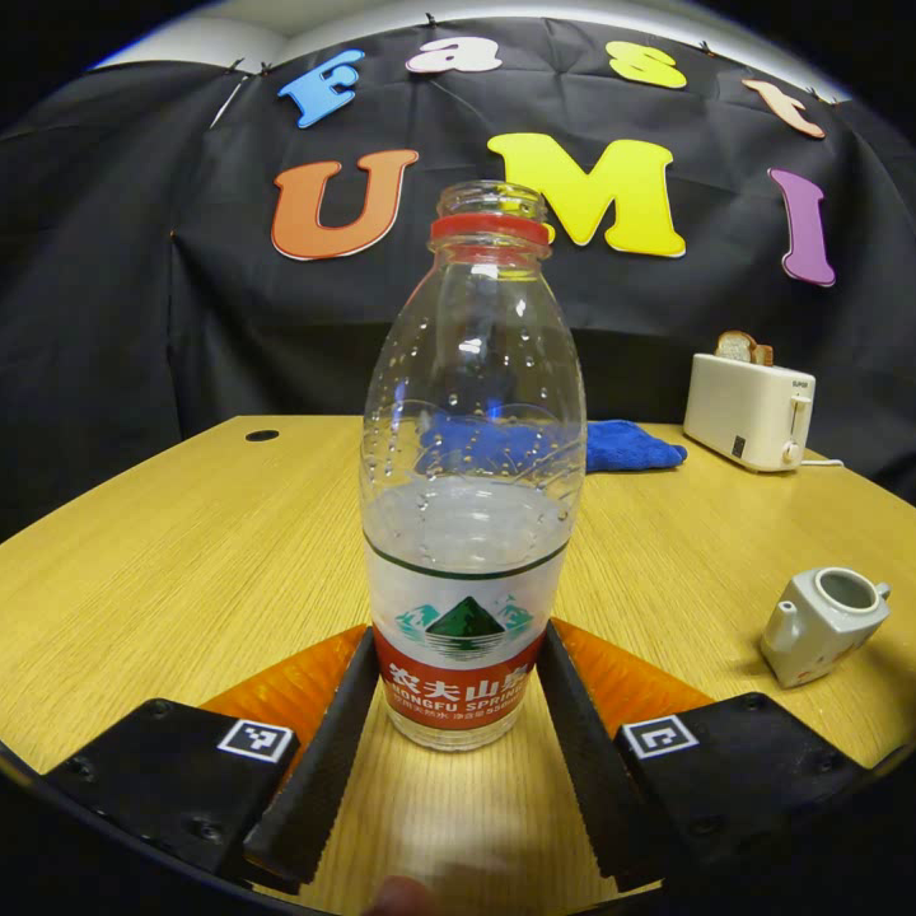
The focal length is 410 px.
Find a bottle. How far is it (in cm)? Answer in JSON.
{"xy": [473, 405], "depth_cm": 8.4}
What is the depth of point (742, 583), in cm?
22.7
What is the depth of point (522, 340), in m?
0.085
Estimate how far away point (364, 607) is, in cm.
21.7
